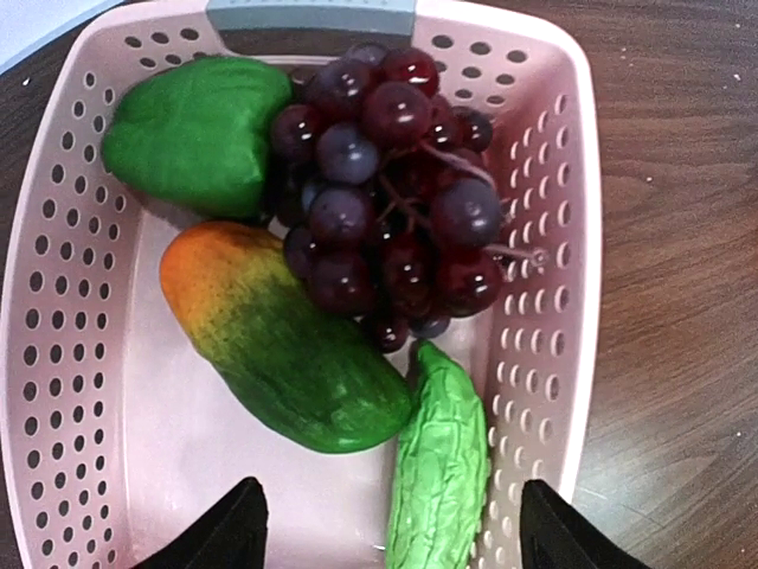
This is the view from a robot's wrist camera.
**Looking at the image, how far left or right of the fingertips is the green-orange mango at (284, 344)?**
Left 3.8 centimetres.

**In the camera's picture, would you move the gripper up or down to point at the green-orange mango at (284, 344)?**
Up.

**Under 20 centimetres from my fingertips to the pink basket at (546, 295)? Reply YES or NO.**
YES.

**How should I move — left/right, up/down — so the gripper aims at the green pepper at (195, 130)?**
Left 7.3 centimetres, up 9.0 centimetres.

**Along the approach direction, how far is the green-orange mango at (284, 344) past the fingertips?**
Approximately 5.2 centimetres.

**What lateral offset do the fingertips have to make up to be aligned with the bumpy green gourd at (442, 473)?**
Right 2.0 centimetres.

